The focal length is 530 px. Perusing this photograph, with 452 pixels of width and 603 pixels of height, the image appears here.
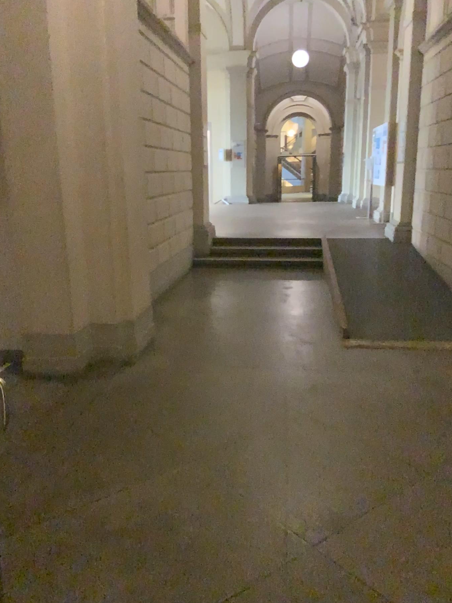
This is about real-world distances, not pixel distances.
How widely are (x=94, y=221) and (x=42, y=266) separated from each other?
1.72 ft

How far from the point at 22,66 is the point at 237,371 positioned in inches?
102

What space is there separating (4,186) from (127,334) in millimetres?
1451

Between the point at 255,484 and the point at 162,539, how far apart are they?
563 millimetres

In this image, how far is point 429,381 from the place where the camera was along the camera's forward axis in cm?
384

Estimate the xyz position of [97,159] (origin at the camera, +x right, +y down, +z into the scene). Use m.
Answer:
(-0.94, -1.04, 3.89)

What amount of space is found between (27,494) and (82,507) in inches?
11.8

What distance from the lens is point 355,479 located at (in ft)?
8.65

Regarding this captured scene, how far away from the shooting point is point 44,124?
11.5ft

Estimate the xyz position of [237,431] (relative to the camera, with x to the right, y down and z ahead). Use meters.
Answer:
(0.07, 0.76, 3.13)

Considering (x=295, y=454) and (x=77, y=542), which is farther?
(x=295, y=454)

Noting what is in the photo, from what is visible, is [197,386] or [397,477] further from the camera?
[197,386]

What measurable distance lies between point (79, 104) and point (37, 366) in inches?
75.5

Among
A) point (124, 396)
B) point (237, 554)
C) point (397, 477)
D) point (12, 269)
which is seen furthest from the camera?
point (12, 269)

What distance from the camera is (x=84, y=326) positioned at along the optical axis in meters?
4.05

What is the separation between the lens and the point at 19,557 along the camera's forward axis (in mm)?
2086

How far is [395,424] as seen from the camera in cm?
321

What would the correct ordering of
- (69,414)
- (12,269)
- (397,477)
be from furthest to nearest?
(12,269) > (69,414) > (397,477)

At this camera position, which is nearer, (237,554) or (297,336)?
(237,554)

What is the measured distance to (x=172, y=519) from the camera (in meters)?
2.33

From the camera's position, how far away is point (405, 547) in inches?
85.5

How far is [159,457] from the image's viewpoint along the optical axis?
284 centimetres

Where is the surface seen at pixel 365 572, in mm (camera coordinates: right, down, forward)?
(523, 1019, 2032)
